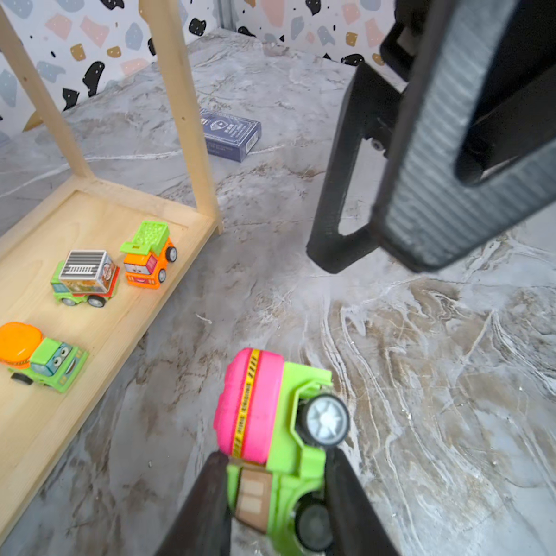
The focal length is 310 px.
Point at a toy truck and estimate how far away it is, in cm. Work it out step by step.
Pixel: (41, 360)
Opposite edges: (22, 382), (44, 335)
Size in pixels = sqrt((44 - 22)^2 + (382 - 335)^2) = 52 px
Actual size: about 3.7 cm
Distance = focal length * actual size / size in pixels = 310 * 3.7 / 52 = 22.1 cm
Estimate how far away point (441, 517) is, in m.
0.198
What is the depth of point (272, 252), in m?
0.315
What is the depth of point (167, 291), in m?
0.265
